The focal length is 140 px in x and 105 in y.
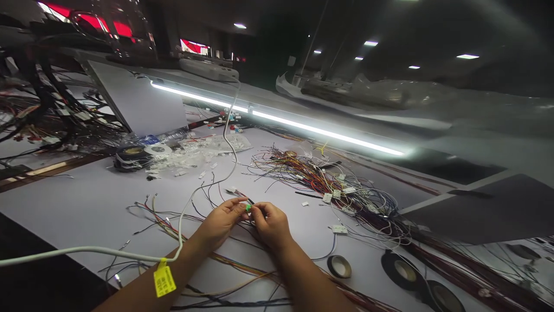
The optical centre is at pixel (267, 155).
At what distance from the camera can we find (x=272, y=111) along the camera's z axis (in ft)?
0.87

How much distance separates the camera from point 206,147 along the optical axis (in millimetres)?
535

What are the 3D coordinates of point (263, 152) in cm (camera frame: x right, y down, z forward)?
(-1.9, -1.7, 65.2)

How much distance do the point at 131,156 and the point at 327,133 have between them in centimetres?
57.2

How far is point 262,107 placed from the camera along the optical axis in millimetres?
270

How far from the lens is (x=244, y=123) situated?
2.882ft

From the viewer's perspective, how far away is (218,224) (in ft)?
0.88

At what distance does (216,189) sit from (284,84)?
1.348 feet

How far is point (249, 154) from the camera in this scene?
61.6 centimetres

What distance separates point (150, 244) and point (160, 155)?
1.067 ft

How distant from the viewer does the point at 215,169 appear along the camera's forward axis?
1.636 feet

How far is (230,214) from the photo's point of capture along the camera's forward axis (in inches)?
11.20

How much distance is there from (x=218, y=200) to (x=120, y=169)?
0.33m

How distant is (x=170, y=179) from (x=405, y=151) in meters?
0.58

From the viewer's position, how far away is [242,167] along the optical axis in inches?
21.02

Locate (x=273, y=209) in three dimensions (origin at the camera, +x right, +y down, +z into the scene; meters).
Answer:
(0.014, 0.159, 0.302)

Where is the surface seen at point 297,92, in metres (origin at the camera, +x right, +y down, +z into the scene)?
(0.059, -0.164, 0.269)

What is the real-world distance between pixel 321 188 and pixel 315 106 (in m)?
0.39
